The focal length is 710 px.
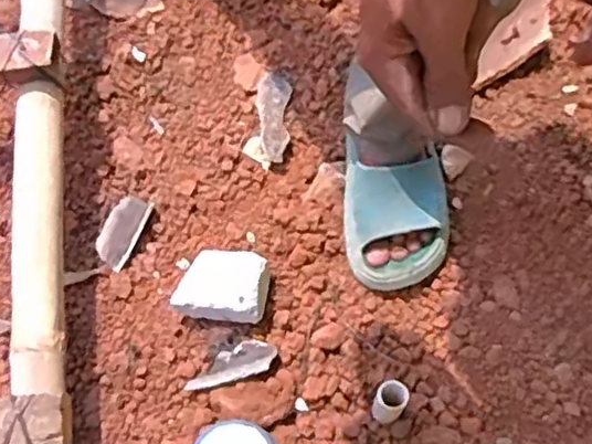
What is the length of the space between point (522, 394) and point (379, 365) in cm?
16.5

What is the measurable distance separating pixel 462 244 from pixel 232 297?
0.302 m

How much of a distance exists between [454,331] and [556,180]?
25.2 centimetres

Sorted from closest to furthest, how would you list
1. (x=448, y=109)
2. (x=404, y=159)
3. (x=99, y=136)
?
1. (x=448, y=109)
2. (x=404, y=159)
3. (x=99, y=136)

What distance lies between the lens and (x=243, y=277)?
0.841 meters

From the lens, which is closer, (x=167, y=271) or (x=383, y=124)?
(x=383, y=124)

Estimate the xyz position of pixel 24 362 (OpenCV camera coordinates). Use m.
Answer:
(-0.292, 0.152, 0.747)

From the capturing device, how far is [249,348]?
0.850m

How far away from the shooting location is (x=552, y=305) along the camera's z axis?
0.871 meters

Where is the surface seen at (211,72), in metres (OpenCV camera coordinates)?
(-0.125, -0.220, 1.053)

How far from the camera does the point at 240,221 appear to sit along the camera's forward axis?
3.080ft

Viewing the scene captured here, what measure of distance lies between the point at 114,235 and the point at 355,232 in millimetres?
312

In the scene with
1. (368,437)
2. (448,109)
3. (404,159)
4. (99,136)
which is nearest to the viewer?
(448,109)

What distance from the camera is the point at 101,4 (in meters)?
1.090

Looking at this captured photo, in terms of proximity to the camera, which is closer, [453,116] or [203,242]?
[453,116]

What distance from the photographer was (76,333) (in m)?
0.868

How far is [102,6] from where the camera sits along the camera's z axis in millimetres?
1089

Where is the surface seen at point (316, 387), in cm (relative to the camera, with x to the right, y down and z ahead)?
(2.3, 19.2, 82.7)

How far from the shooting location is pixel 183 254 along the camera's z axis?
91.9 cm

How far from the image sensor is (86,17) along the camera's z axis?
3.602ft

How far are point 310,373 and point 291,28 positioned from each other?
1.749 ft

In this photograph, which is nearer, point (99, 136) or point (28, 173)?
point (28, 173)

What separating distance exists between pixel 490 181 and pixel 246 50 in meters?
0.403
